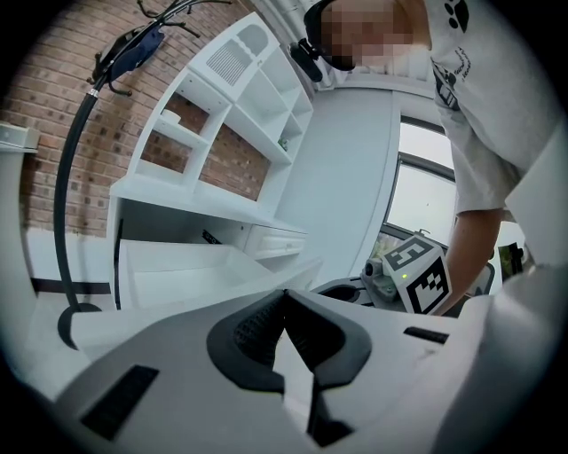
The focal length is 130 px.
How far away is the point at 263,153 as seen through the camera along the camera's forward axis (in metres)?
1.04

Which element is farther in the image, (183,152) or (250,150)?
(250,150)

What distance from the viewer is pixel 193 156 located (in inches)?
25.03

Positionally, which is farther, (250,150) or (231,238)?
(250,150)

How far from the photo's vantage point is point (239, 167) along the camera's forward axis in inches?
40.95

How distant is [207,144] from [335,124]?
1535 millimetres

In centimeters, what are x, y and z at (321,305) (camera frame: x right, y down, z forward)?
(2.4, 5.1, 7.6)

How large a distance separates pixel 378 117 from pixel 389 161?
0.65 metres

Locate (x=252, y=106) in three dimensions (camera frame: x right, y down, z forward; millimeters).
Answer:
(-239, -905, 831)

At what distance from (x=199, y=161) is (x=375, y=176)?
54.90 inches

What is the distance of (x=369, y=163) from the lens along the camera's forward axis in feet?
3.71

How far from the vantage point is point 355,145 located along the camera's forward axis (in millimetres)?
1214

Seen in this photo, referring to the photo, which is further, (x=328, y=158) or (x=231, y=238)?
(x=328, y=158)

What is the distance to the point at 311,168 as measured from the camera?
1392mm

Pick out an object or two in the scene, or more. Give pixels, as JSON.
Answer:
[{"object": "white drawer", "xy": [178, 267]}, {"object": "marker cube", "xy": [416, 277]}, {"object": "desk", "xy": [191, 198]}]

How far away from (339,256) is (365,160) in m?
0.97

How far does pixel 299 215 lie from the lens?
4.481 ft

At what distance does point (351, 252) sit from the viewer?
3.596 ft
